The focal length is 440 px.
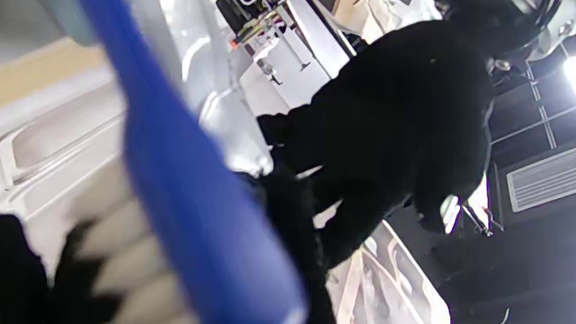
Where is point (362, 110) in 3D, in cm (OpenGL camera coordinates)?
(4.2, 3.0, -27.3)

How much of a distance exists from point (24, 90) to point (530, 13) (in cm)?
56.1

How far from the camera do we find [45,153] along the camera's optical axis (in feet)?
1.957

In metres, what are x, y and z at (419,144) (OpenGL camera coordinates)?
(0.065, 0.009, -0.241)

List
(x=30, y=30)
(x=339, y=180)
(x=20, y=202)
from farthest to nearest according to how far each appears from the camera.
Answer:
(x=20, y=202) → (x=339, y=180) → (x=30, y=30)

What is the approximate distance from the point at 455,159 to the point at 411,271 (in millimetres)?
1271

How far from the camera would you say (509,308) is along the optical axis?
11.496 feet

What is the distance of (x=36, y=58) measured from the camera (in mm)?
478

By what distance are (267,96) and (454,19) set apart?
1051mm

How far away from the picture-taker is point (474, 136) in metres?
0.225

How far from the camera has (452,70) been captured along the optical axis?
0.249m

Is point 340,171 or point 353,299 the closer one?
point 340,171

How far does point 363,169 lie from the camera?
0.849 feet

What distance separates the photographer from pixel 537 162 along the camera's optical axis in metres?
3.906

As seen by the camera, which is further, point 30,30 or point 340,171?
point 340,171

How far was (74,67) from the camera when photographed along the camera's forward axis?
0.639 meters

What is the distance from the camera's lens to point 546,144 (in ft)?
14.185

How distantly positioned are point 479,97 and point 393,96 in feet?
0.137

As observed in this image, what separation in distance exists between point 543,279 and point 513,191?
67.8 centimetres

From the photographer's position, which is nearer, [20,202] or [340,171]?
[340,171]

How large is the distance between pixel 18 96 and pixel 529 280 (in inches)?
146.99

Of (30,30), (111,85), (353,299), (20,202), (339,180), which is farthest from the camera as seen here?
(353,299)

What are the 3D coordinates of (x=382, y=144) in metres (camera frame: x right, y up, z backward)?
(0.050, 0.010, -0.258)
